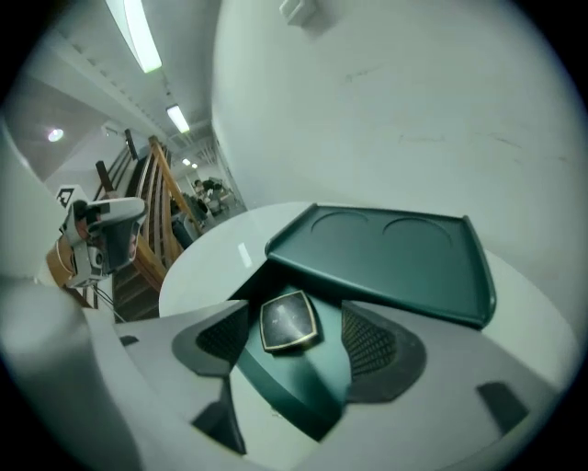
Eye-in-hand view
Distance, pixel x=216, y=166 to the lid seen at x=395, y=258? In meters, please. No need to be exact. 5.07 m
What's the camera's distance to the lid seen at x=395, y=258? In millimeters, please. 119 mm
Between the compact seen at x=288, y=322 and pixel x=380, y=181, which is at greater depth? pixel x=380, y=181
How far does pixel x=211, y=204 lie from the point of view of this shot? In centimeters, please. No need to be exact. 369 cm
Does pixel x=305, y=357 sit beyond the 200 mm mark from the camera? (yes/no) no
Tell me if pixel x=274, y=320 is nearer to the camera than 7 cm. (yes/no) no
